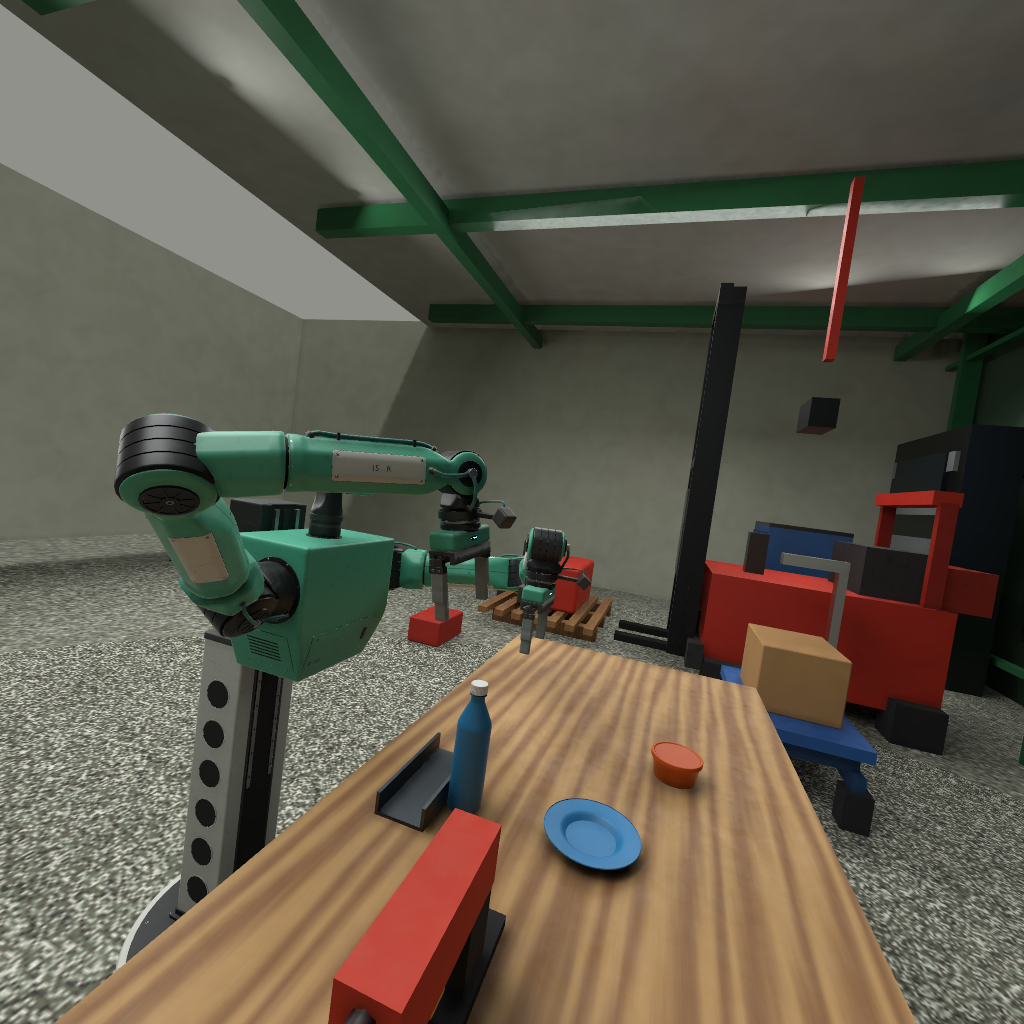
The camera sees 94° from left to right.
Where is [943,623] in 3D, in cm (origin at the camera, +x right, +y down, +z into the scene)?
(299.3, 77.3, 331.9)

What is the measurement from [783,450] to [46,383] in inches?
382.24

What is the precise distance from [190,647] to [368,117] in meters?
3.954

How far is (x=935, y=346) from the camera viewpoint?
6.333 m

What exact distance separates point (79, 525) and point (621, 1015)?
27.417 ft

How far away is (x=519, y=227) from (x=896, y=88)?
2777 mm

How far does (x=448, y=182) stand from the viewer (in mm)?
4375

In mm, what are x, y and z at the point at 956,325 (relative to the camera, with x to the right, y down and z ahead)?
(4818, -2021, 5187)

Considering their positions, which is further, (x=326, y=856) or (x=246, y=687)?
(x=246, y=687)

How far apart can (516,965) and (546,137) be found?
181.38 inches

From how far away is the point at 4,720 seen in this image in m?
2.278

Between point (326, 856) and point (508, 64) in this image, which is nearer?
point (326, 856)

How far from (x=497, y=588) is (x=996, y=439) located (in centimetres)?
573.4

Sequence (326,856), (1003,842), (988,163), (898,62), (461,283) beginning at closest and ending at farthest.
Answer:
(326,856)
(1003,842)
(898,62)
(988,163)
(461,283)

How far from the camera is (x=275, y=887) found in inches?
24.78

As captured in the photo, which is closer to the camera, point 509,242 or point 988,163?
point 988,163

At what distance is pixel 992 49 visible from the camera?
8.502 ft

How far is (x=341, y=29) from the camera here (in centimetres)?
298.1

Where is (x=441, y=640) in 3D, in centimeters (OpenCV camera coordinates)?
(-59.7, 108.8, 405.2)

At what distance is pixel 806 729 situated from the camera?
2.431 m

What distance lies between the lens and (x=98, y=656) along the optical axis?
3.058 meters

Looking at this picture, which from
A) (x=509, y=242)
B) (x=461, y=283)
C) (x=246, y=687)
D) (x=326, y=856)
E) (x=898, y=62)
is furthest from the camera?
(x=461, y=283)

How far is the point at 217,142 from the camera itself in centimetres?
423.7
